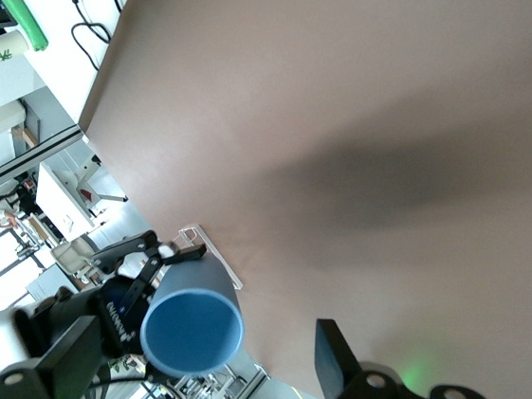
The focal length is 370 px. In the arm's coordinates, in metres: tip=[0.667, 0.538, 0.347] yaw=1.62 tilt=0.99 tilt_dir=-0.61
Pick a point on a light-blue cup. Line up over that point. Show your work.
Light-blue cup: at (192, 329)
Where the gripper would land: (472, 53)
Error right in the image ≈ -0.068 m
Error up in the image ≈ -0.175 m
Image right, in the arm's axes = (cos(yaw), sin(yaw)) = (cos(1.62), sin(1.62)) = (-0.049, 0.999)
Image up, in the arm's axes = (-sin(yaw), cos(yaw)) = (-0.999, -0.049)
Move = error right × image right + error up × image up = -0.068 × (-0.049, 0.999) + (-0.175) × (-0.999, -0.049) = (0.178, -0.059) m
New position = tip + move = (0.667, 0.538) + (0.178, -0.059) = (0.845, 0.479) m
Distance to move = √(0.178² + (-0.059)²) = 0.188 m
Lined up before the move (within 0.02 m)? 0.188 ≥ 0.02, so no
